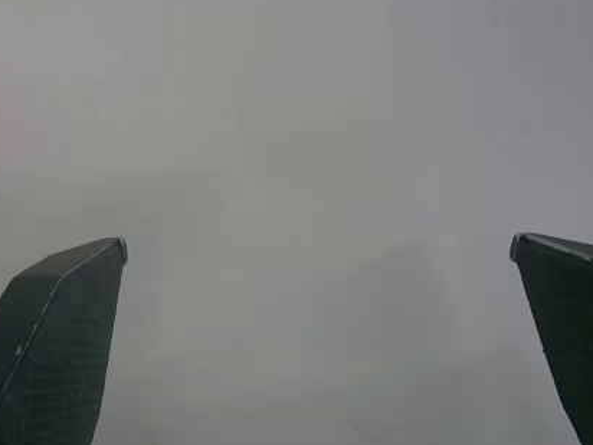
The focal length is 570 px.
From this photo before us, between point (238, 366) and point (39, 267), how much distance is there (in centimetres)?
5.4

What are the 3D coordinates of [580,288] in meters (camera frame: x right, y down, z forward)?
(0.041, 0.010, 0.085)

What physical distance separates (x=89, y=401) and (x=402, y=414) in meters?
0.061

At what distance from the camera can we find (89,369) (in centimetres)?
8.0

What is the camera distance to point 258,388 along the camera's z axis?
0.382ft

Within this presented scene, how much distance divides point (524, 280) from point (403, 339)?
2.9cm

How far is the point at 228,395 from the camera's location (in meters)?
0.114

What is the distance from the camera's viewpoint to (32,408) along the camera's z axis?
6.1cm

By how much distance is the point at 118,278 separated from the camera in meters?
0.096

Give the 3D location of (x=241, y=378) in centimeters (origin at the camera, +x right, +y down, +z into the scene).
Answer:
(-1.2, 3.2, 11.7)

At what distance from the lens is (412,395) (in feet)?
0.372

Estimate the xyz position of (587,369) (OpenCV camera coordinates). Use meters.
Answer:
(0.041, 0.021, 0.083)

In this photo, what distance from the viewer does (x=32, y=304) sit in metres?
0.067

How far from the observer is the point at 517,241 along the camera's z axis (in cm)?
10.5

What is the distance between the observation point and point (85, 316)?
79mm
